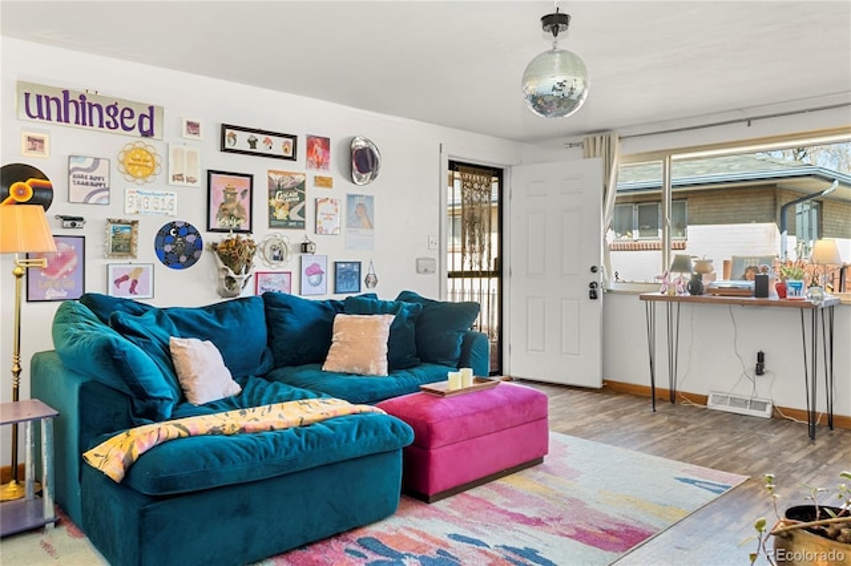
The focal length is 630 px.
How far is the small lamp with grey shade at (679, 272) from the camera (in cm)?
508.2
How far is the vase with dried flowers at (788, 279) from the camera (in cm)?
465.6
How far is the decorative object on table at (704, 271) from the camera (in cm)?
512.1
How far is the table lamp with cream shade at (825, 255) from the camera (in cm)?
449.6
